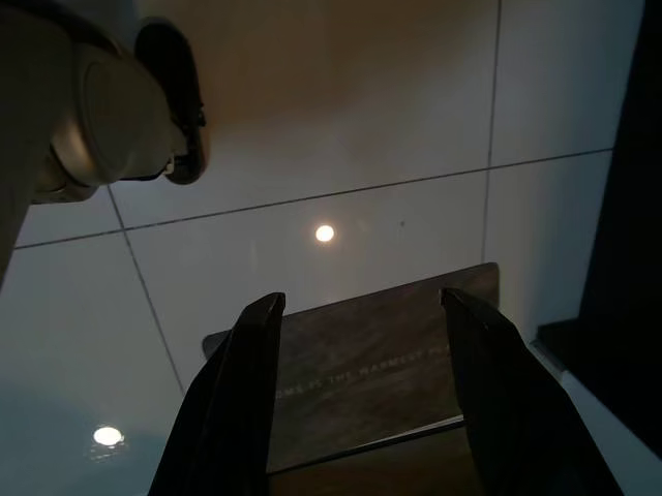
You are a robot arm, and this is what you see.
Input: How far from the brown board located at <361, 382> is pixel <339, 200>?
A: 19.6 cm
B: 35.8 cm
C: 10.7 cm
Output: B
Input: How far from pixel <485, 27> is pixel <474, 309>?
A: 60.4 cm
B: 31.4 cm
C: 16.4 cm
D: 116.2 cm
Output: A
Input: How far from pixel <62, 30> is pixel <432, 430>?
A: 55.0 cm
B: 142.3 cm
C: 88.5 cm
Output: C
